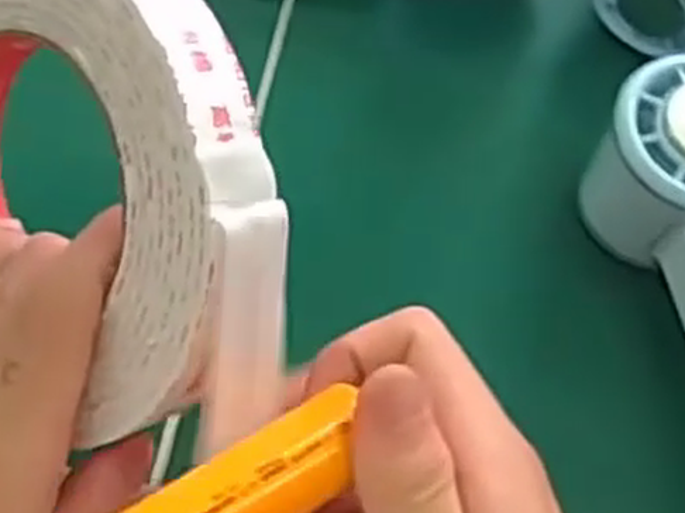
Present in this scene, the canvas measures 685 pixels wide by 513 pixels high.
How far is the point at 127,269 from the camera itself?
0.263 metres

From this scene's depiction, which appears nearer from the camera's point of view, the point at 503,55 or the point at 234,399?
the point at 234,399

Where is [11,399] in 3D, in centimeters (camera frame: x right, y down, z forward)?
(-7.9, 3.4, 26.5)

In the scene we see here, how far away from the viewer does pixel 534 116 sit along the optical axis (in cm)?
41.5

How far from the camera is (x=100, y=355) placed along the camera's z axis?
0.273 metres

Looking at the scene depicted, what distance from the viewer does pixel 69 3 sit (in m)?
0.255

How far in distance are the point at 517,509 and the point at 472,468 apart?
13 millimetres

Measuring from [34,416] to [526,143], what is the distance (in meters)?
0.222

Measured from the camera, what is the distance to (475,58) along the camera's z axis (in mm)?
430

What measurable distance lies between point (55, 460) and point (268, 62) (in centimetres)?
19.0

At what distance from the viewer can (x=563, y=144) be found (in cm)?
40.8

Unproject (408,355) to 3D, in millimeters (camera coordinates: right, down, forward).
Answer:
(16, 24, 267)

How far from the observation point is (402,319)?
0.890 feet

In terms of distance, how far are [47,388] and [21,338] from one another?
0.013m

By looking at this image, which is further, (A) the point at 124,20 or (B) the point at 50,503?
(B) the point at 50,503

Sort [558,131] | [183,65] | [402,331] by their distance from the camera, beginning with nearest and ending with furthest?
1. [183,65]
2. [402,331]
3. [558,131]

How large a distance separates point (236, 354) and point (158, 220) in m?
0.036

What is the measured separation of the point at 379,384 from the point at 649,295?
17.0 centimetres

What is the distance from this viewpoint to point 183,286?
0.821 feet

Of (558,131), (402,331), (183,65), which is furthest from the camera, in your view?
(558,131)

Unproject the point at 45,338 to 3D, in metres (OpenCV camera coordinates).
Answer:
(-0.072, 0.020, 0.265)

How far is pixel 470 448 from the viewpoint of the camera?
10.08 inches

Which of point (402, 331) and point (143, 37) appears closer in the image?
point (143, 37)
